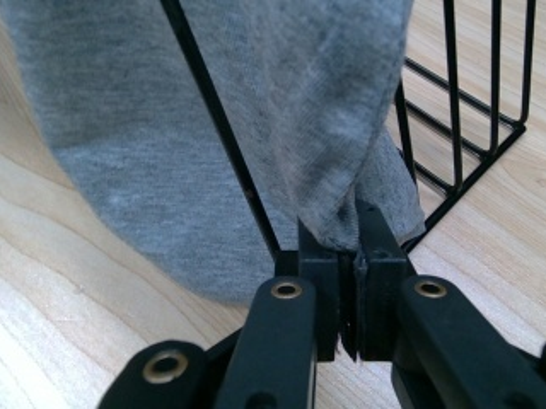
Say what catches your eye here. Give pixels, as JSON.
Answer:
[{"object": "cloth", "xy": [202, 111]}]

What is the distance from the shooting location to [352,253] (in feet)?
0.27

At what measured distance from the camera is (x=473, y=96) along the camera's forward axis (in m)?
0.21

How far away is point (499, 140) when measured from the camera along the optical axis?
0.19 metres

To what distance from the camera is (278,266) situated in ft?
0.28

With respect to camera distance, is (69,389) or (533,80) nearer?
(69,389)

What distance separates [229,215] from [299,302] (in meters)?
0.09

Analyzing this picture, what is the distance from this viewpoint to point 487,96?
8.22 inches

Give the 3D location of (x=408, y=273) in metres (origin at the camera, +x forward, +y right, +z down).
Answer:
(0.076, 0.029, 0.015)

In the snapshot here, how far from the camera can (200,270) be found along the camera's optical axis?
0.14m

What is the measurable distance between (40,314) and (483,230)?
0.608 ft

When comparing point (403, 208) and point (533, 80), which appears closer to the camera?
point (403, 208)

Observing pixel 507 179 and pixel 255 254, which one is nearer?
pixel 255 254

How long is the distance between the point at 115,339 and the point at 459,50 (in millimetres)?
252

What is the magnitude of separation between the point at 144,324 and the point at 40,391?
0.04 metres

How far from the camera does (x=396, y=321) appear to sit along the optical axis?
0.244ft

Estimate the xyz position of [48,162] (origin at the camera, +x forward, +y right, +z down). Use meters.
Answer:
(0.184, -0.106, -0.020)

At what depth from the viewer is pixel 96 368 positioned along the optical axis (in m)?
0.13
